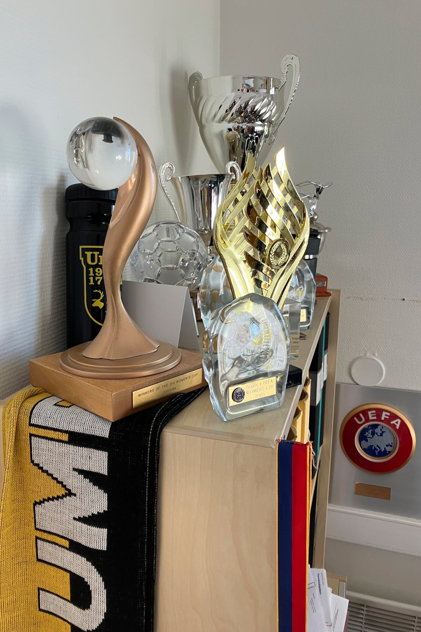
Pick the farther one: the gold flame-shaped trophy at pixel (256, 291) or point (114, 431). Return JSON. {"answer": "gold flame-shaped trophy at pixel (256, 291)"}
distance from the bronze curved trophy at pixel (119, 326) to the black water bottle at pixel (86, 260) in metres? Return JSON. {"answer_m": 0.112}
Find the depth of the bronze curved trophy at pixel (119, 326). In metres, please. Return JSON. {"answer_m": 0.703}
